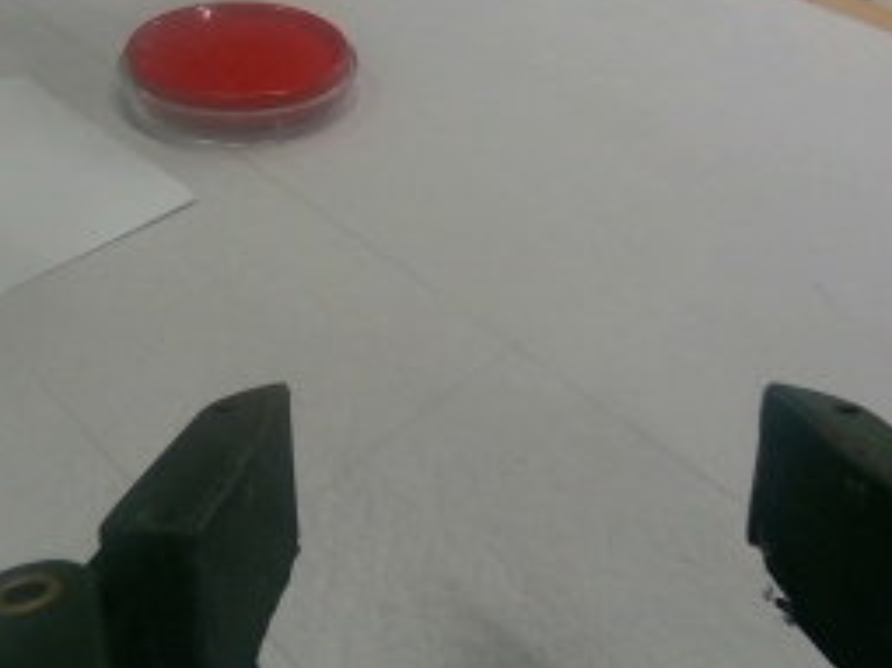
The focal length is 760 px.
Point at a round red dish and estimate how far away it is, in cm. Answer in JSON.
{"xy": [239, 68], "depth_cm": 25.5}
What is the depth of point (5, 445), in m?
0.16
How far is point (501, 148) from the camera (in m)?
0.26
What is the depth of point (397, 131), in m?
0.26
